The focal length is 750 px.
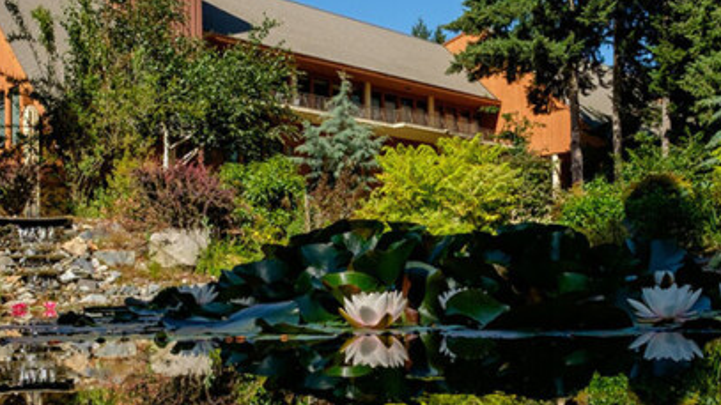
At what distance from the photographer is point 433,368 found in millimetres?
1805

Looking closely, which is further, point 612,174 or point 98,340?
point 612,174

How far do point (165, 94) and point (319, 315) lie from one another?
36.7 ft

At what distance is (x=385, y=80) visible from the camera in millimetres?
22422

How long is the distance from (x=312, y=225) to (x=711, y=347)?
9.61 meters

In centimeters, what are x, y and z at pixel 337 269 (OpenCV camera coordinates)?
(-8, 23, 255)

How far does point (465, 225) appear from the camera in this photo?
10574 millimetres

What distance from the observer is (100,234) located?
33.0 ft

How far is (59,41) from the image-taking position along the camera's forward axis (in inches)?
612

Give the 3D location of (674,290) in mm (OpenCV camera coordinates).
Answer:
(1014, 289, 2474)

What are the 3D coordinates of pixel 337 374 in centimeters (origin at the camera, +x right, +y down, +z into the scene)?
(-6, 40, 174)

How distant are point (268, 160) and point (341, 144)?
4228mm

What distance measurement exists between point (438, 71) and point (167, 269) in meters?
17.8

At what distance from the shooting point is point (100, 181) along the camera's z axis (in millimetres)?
12323

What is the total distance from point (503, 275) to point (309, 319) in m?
0.65

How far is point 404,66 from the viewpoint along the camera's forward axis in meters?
24.2

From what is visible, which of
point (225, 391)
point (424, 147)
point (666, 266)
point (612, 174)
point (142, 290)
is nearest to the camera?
point (225, 391)

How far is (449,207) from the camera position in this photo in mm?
10831

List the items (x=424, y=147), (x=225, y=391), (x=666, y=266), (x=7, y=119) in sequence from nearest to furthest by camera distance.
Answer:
1. (x=225, y=391)
2. (x=666, y=266)
3. (x=424, y=147)
4. (x=7, y=119)

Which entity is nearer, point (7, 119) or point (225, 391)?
point (225, 391)

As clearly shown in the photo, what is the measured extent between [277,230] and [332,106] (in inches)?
350

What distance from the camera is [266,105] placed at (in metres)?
15.2

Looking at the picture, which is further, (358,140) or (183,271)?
(358,140)
